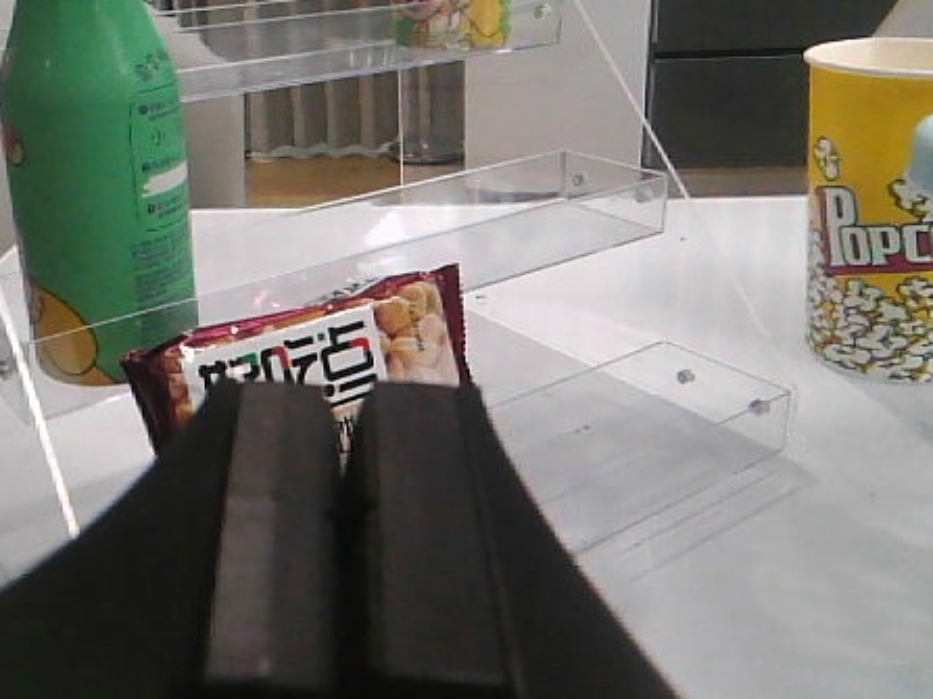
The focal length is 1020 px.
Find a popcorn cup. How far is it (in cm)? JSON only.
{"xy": [890, 215], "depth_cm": 54.3}
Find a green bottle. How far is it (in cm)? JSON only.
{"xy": [99, 124], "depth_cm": 35.8}
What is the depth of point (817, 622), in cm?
39.3
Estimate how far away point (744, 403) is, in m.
0.553
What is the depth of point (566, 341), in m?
0.653
